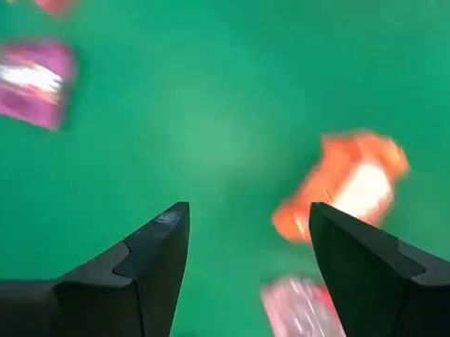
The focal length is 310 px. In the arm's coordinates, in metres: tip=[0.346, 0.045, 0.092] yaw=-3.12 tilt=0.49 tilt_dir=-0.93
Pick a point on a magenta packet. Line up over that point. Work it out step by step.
Magenta packet: at (33, 71)
Where the gripper would land: (284, 202)
Error right in the image ≈ -0.202 m
Error up in the image ≈ 0.101 m
Image right, in the arm's axes = (cos(yaw), sin(yaw)) = (cos(-3.12), sin(-3.12)) = (-1.000, -0.022)
Image up, in the arm's axes = (-sin(yaw), cos(yaw)) = (0.022, -1.000)
Move = error right · image right + error up · image up = -0.202 · (-1.000, -0.022) + 0.101 · (0.022, -1.000) = (0.204, -0.097) m
Goal = tip + move = (0.346, 0.045) + (0.204, -0.097) = (0.550, -0.052) m
Length of the move = √(0.204² + (-0.097)²) = 0.226 m
Lined up before the move (within 0.02 m)? 0.226 ≥ 0.02, so no
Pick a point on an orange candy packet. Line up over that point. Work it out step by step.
Orange candy packet: at (357, 172)
Where the gripper would land: (284, 202)
Error right in the image ≈ 0.041 m
Error up in the image ≈ 0.018 m
Image right, in the arm's axes = (cos(yaw), sin(yaw)) = (cos(-3.12), sin(-3.12)) = (-1.000, -0.022)
Image up, in the arm's axes = (-sin(yaw), cos(yaw)) = (0.022, -1.000)
Move = error right · image right + error up · image up = 0.041 · (-1.000, -0.022) + 0.018 · (0.022, -1.000) = (-0.041, -0.019) m
Goal = tip + move = (0.346, 0.045) + (-0.041, -0.019) = (0.305, 0.026) m
Length of the move = √((-0.041)² + (-0.019)²) = 0.045 m
Lined up before the move (within 0.02 m)? 0.045 ≥ 0.02, so no
